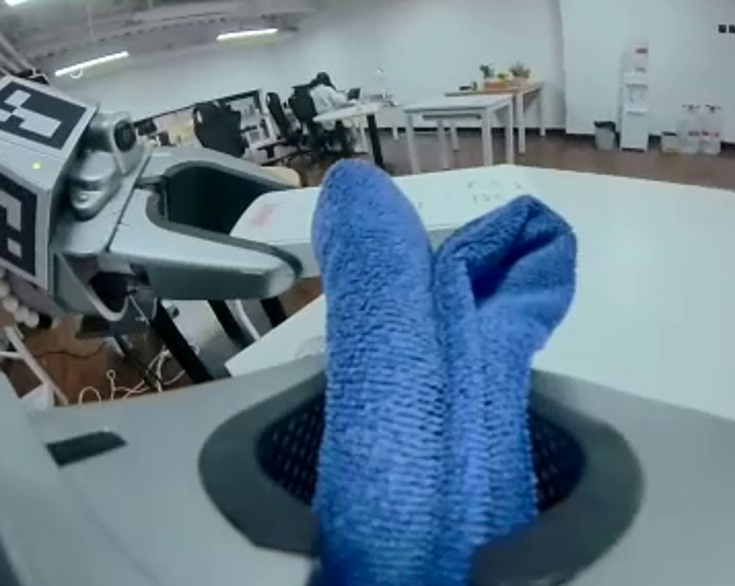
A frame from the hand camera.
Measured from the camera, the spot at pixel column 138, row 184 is 158 millimetres away.
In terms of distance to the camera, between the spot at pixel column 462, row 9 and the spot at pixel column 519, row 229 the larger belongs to the spot at pixel column 462, row 9.
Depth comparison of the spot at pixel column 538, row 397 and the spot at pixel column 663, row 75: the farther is the spot at pixel column 663, row 75.
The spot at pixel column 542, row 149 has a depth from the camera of 2842 millimetres.
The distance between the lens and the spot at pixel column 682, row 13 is 1195 millimetres.
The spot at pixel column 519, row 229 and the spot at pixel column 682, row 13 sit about 4020 millimetres from each other.
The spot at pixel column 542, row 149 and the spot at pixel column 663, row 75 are 1608 millimetres apart.
